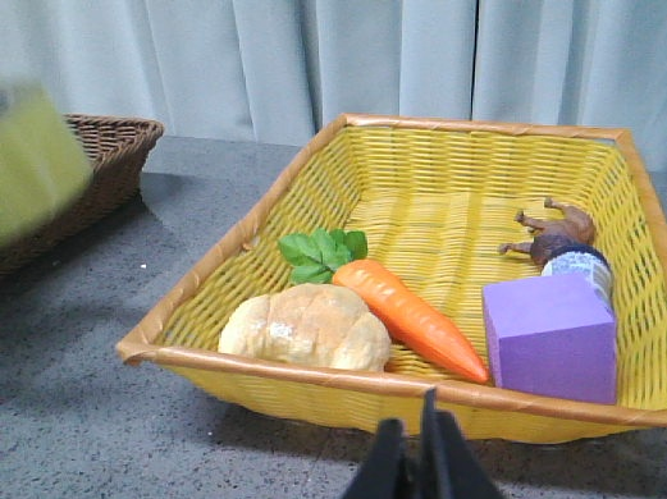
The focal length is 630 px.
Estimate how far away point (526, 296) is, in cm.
35.7
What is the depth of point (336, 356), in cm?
34.6
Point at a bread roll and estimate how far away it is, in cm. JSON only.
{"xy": [305, 332], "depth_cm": 35.4}
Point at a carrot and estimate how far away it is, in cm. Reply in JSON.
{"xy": [411, 319], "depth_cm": 39.8}
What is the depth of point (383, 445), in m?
0.099
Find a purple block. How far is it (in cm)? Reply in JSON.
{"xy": [547, 339], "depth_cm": 32.5}
